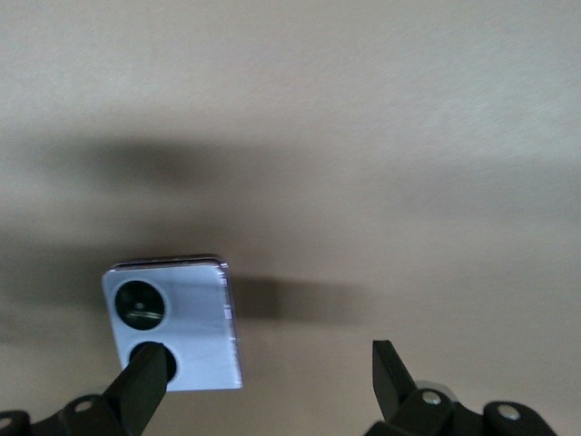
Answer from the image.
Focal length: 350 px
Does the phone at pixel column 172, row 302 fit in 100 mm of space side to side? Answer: Yes.
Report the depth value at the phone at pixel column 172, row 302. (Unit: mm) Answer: Approx. 201 mm.
